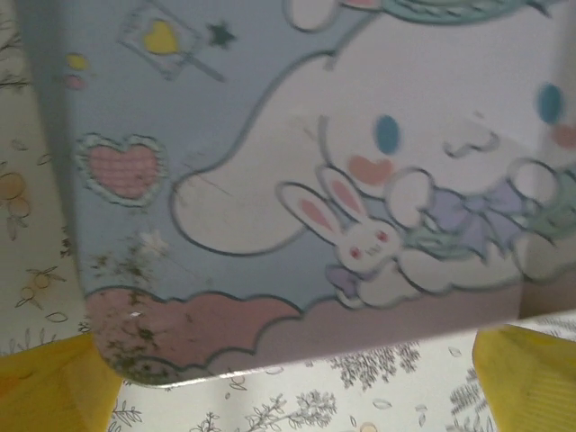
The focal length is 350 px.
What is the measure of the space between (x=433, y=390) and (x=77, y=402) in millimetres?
140

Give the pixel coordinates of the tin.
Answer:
[271,180]

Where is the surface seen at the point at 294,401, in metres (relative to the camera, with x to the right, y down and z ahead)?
(0.002, 0.084, 0.157)

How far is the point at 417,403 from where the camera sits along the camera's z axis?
0.511ft

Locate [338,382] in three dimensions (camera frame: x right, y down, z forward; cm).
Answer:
(2.1, 7.5, 15.6)

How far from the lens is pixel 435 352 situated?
154mm

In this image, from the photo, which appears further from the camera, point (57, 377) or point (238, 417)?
point (238, 417)

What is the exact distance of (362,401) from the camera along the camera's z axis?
15.7 cm

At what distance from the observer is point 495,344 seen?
3.33 inches

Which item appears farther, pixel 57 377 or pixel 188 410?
pixel 188 410

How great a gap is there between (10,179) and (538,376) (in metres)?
0.196

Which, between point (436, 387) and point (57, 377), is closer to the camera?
point (57, 377)

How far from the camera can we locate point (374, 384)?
156mm

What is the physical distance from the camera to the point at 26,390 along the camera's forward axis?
0.065m

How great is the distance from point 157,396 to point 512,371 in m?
0.144

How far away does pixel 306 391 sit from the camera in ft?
0.515

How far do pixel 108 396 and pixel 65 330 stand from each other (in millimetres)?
87

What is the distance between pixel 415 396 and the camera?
0.510 ft
